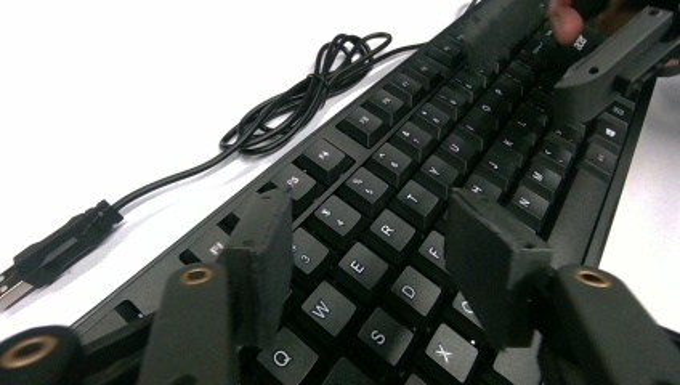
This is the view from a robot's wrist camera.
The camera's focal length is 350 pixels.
whats closer to the camera the surface at (36, 72) or the plug at (58, 244)
A. the surface at (36, 72) B. the plug at (58, 244)
B. the plug at (58, 244)
Compare the depth of the letter keys at (385, 230) and the surface at (326, 334). Which is farther?
A. the letter keys at (385, 230) B. the surface at (326, 334)
A. the letter keys at (385, 230)
How far away does the surface at (544, 268) sit from the point where this was shot?
A. 31 millimeters B. 65 millimeters C. 15 millimeters D. 7 millimeters
B. 65 millimeters
